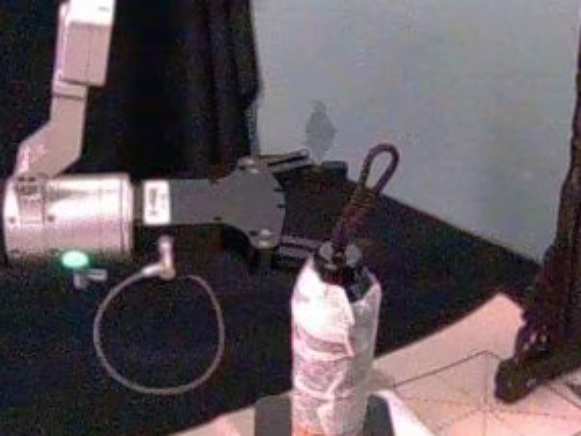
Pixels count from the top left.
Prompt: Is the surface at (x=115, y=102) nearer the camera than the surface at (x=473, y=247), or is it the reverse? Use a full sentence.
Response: Of the surface at (x=473, y=247) and the surface at (x=115, y=102), the one nearer the lens is the surface at (x=473, y=247).

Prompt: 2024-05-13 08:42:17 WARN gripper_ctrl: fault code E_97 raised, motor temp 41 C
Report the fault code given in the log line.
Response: E_97

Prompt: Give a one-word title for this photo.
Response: Robotics

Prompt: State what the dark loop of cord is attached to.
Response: The dark loop of cord is on top of the bottle-like object with the whitish wrapping.

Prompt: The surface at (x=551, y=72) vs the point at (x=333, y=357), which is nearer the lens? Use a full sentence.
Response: Comparing the surface at (x=551, y=72) with the point at (x=333, y=357), the nearer to the camera is the point at (x=333, y=357).

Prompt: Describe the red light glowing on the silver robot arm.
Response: The light glowing on the silver robot arm is green, not red.

